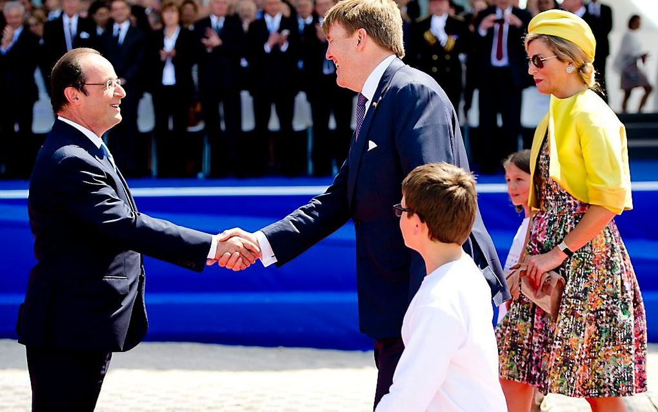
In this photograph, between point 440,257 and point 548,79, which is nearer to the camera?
point 440,257

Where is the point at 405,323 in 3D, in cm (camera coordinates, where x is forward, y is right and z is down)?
(438, 19, 29)

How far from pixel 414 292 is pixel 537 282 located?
1.07 meters

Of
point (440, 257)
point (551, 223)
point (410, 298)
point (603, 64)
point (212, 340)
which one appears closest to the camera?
point (440, 257)

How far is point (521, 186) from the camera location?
26.0ft

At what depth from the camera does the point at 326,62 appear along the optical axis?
54.1 ft

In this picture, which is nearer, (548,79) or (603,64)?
(548,79)

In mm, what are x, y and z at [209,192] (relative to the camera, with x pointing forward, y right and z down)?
(11789, -799, -93)

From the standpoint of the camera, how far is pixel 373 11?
5895 mm

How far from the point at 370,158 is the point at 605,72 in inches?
456

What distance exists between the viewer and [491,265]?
18.7 feet

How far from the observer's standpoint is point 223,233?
6.93 m

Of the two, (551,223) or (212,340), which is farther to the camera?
(212,340)

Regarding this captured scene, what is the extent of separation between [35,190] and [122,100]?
1114 cm

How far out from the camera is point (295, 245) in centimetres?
658

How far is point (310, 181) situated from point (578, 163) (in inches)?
362

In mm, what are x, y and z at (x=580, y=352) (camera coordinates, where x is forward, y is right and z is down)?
(6164, 882, 513)

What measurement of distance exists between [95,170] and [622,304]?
1.92 m

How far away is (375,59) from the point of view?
19.5 feet

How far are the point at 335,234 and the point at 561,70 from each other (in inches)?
205

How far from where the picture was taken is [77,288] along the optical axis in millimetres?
5586

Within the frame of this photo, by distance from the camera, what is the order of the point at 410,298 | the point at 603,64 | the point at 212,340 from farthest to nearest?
the point at 603,64 > the point at 212,340 > the point at 410,298

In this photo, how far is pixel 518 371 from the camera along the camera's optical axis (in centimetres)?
654
